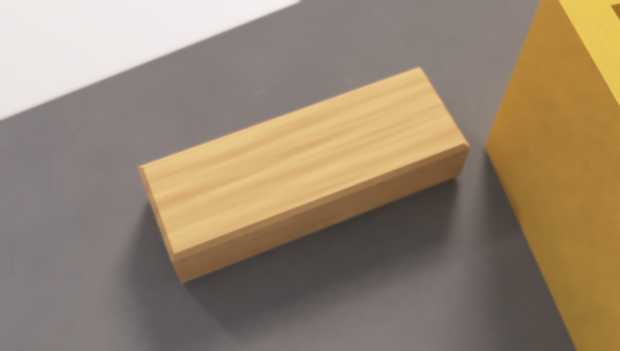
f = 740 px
If you measured from the camera, how much farther would the point at [499, 77] be than the block at pixel [302, 172] (inches)? Tell me briefly. Close to 1.6 inches.
Distance from the point at [320, 198] to the block at pixel [302, 172] (inches)? Tell me briefly. Approximately 0.4 inches.
the depth at the point at [23, 47] (inches)? Tell me briefly. Looks like 41.5 inches.
Is the point at [261, 89] more in the foreground than the point at [320, 198]? Yes or no? No
what is distance between the point at [499, 77] and the point at [23, 47]
(in inches) Tell me briefly. ~37.1 inches
Depth reading at the point at [343, 167] (inches)? Tell me briefly. Estimated at 8.4 inches.
